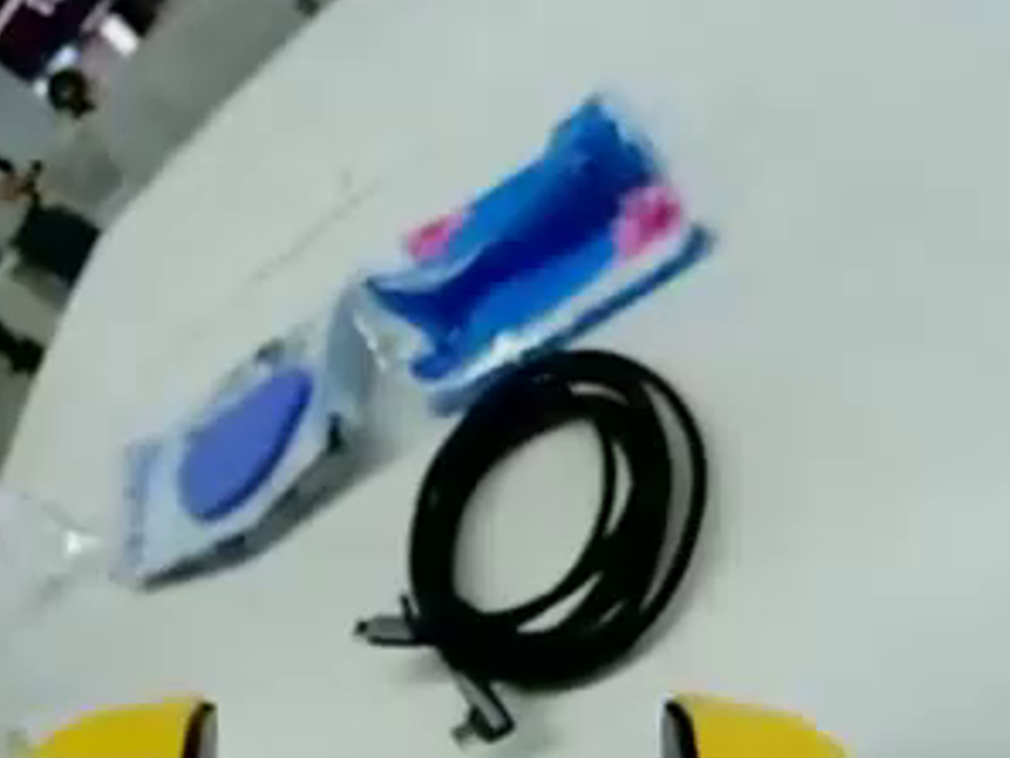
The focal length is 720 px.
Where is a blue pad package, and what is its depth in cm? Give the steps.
Position in the image: (579, 232)
Edge pixels: (405, 333), (660, 169)
Apparent size = sqrt((660 - 405)^2 + (333 - 169)^2) = 303 px
Real size ≈ 12.2 cm
Distance = focal length * real size / apparent size = 720 * 12.2 / 303 = 29.0 cm
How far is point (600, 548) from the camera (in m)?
0.189
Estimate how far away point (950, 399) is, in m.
0.148
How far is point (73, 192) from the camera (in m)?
2.582
